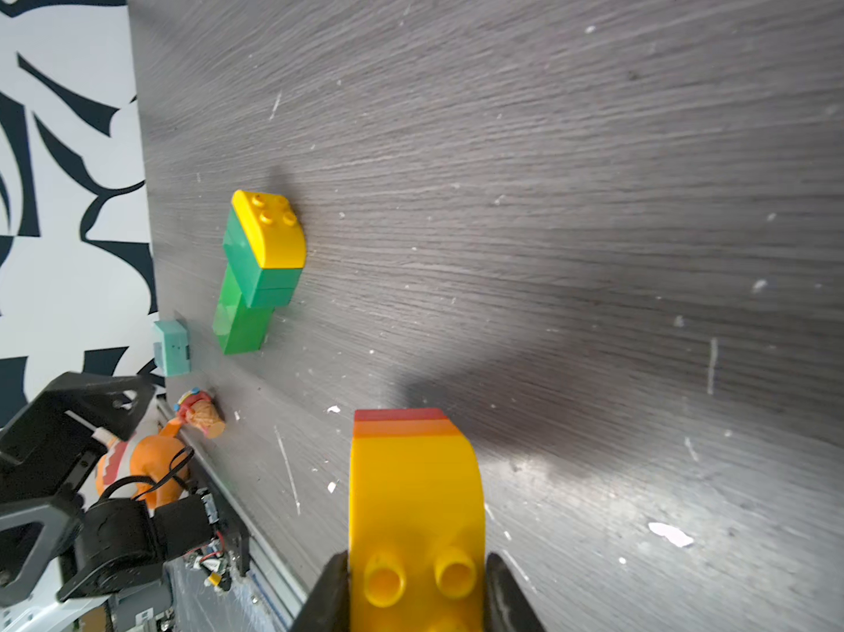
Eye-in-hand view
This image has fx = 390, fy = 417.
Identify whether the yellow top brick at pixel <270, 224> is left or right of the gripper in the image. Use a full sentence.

Compared with the jaws, the yellow top brick at pixel <270, 224> is off to the left.

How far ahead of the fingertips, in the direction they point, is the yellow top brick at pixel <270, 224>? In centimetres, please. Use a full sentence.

Along where the gripper points, the separation between its tips and the yellow top brick at pixel <270, 224> is 21 cm.

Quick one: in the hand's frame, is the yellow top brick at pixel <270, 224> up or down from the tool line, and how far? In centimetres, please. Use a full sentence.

In the gripper's own frame, the vertical correction needed to align with the yellow top brick at pixel <270, 224> is 4 cm up.

